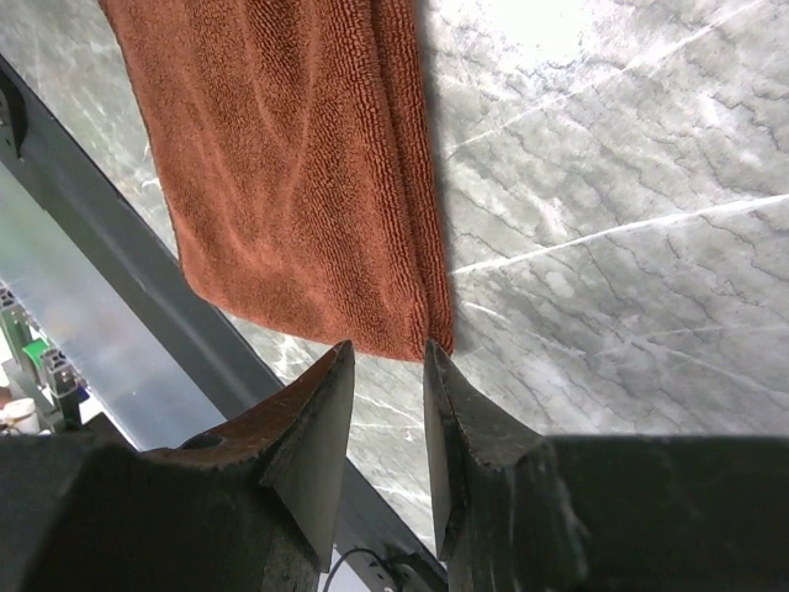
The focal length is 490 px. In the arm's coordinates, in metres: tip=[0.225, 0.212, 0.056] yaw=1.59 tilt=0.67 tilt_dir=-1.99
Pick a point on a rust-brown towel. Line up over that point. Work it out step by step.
Rust-brown towel: pixel (284, 105)
Going straight down, the gripper lands at: (461, 287)
Offset right in the image ≈ -0.067 m
Offset up in the image ≈ 0.059 m
Image right, in the arm's axes = (cos(yaw), sin(yaw)) = (cos(1.59), sin(1.59)) = (-0.019, 1.000)
Image up, in the arm's axes = (-sin(yaw), cos(yaw)) = (-1.000, -0.019)
Move = offset right * image right + offset up * image up = -0.067 * (-0.019, 1.000) + 0.059 * (-1.000, -0.019) = (-0.058, -0.068) m
Target = tip + move = (0.225, 0.212) + (-0.058, -0.068) = (0.167, 0.144) m
Length of the move = sqrt((-0.058)^2 + (-0.068)^2) = 0.089 m
Lined up before the move (within 0.02 m)? 0.089 >= 0.02, so no
